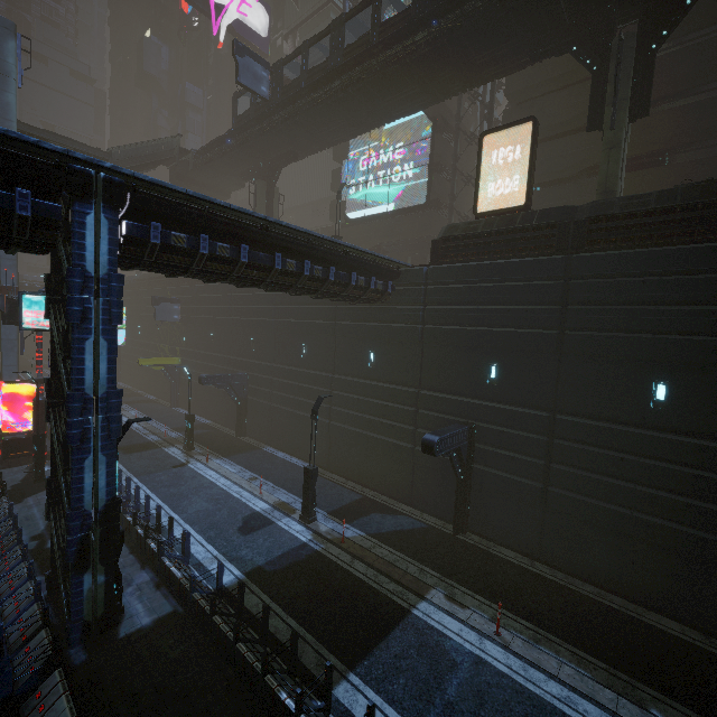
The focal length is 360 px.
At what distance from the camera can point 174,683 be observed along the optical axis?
8.53m

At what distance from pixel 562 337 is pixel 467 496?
25.4ft

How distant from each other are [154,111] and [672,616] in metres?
93.6

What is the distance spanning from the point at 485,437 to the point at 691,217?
1026 centimetres

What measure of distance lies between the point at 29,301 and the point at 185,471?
36.9ft

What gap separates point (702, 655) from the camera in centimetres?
1026

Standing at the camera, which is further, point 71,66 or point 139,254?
point 71,66

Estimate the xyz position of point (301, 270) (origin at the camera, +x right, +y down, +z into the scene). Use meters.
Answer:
(-2.15, -3.35, 13.65)

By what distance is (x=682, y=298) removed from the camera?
11203 mm

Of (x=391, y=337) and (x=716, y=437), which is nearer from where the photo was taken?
(x=716, y=437)

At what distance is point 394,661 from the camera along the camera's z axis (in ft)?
31.1

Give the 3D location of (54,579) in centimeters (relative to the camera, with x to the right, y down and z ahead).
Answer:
(-916, 666, 1080)

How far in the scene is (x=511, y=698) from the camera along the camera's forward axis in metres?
8.69

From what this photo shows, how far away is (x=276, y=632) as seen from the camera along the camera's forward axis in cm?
1015

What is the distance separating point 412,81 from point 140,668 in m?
27.8

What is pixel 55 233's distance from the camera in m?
8.38

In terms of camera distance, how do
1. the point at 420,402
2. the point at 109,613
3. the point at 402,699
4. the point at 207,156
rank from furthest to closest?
the point at 207,156
the point at 420,402
the point at 109,613
the point at 402,699

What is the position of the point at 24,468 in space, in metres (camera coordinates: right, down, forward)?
(-18.12, 5.98, 19.42)

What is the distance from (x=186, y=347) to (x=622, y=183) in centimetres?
3518

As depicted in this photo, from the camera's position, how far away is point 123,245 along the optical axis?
31.0ft

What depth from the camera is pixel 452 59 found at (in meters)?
18.9

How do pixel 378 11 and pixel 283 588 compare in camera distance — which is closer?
pixel 283 588

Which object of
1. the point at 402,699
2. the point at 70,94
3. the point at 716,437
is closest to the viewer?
the point at 402,699
